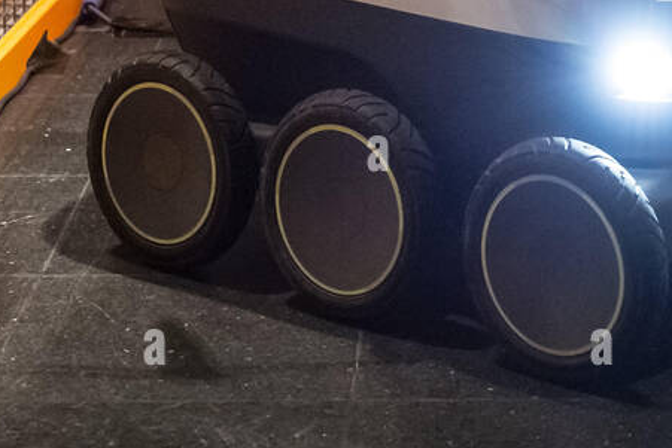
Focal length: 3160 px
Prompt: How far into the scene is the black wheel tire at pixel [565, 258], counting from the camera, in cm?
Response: 257.7 cm

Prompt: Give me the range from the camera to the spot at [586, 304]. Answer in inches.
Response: 101.3 in

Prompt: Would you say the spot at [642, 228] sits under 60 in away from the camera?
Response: no

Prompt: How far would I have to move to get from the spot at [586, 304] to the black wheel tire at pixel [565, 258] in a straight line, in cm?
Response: 4.2 cm

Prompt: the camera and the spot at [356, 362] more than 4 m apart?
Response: no

